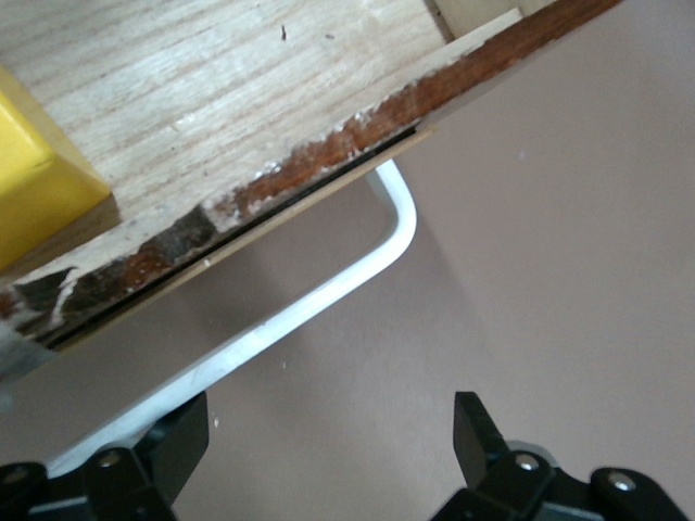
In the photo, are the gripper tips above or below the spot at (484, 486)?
above
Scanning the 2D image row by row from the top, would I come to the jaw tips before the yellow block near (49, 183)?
no
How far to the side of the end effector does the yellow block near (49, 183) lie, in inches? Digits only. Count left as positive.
2.6
